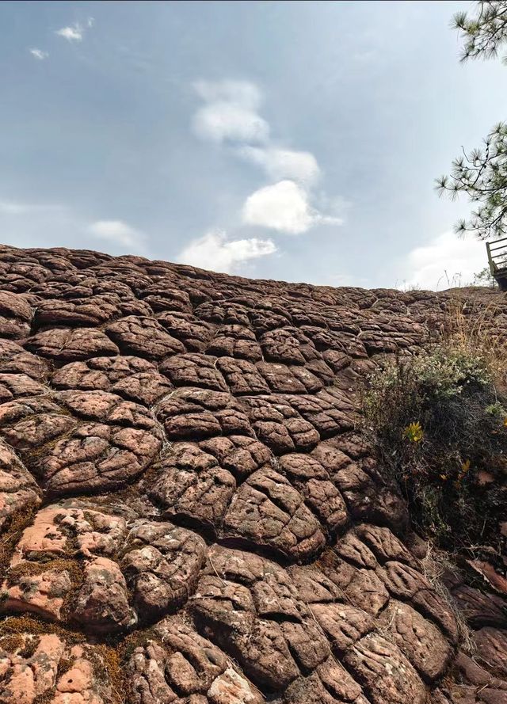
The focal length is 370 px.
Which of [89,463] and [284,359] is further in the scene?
[284,359]

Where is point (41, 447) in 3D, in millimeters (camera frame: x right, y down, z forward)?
(-1853, 831, 3203)

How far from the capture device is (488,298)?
1079cm

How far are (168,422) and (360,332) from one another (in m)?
4.89

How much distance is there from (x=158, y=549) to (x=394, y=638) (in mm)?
1936

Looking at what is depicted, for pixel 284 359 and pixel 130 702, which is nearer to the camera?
pixel 130 702

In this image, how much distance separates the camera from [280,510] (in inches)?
131

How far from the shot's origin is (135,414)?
384 centimetres

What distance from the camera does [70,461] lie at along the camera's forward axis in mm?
3107

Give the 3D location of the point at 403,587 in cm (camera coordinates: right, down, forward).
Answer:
(133, 209, 326)

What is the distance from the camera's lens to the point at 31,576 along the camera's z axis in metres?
2.22

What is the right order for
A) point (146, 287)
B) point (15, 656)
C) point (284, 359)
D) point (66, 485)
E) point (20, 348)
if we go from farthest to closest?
point (146, 287)
point (284, 359)
point (20, 348)
point (66, 485)
point (15, 656)

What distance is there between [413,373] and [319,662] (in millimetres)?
3707

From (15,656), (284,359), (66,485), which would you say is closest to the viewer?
(15,656)

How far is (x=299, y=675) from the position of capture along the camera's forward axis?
2336 mm

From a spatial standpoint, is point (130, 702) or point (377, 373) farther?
point (377, 373)

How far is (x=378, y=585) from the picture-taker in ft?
10.5

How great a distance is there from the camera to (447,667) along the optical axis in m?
2.80

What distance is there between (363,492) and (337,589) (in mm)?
1049

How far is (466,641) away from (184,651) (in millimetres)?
2385

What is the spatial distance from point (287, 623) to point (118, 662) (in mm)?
1110

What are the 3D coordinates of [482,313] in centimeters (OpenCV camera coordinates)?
(552, -93, 882)

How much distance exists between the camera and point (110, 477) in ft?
10.2
